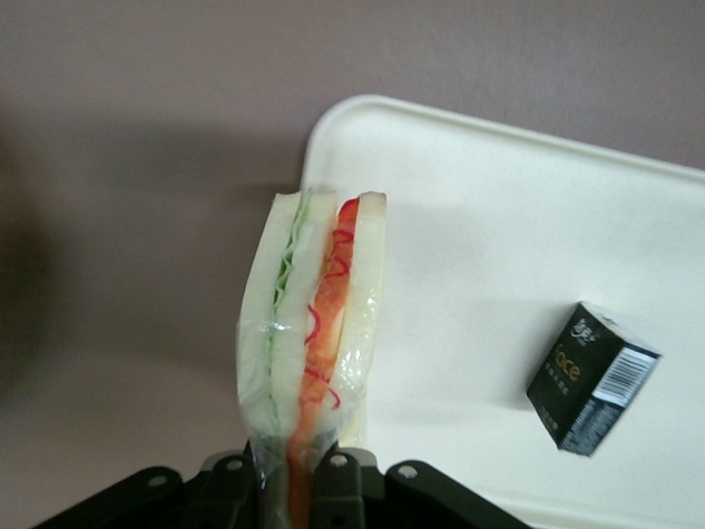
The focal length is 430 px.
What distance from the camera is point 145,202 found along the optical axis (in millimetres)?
258

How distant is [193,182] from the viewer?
255 mm

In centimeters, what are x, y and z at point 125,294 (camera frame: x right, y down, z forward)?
(-14.6, 1.9, 27.7)

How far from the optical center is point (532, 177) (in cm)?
24.8

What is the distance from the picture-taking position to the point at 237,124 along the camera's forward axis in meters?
0.244

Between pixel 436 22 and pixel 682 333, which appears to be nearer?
pixel 436 22

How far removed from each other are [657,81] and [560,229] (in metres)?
0.092

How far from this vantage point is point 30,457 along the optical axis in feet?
1.041

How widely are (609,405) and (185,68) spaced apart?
0.963 ft

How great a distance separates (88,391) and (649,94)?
397 mm

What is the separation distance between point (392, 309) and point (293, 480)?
16.7cm

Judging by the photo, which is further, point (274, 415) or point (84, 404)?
point (84, 404)

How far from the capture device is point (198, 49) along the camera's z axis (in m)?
0.233

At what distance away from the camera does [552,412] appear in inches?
9.86

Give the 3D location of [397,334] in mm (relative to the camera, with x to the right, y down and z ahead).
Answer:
(29, 45, 279)

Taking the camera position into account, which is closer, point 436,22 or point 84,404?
point 436,22

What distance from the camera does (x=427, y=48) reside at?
231 mm

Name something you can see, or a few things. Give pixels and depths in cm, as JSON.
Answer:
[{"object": "tray", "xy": [464, 219], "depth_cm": 25.6}]
